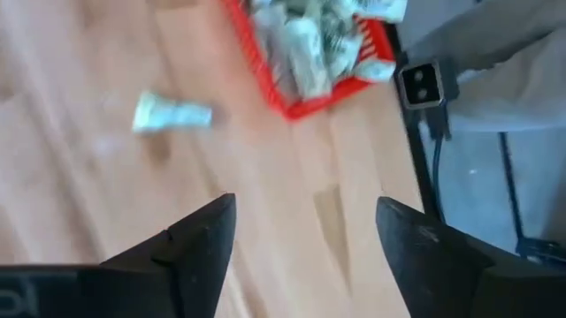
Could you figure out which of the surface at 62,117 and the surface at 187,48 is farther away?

surface at 187,48

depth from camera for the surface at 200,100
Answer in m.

0.24

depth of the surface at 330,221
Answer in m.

0.29

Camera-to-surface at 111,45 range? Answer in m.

0.21

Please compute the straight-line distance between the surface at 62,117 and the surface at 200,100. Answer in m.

0.10

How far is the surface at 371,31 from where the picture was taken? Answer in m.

0.24

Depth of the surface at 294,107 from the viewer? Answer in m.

0.22

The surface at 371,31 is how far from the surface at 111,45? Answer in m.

0.21

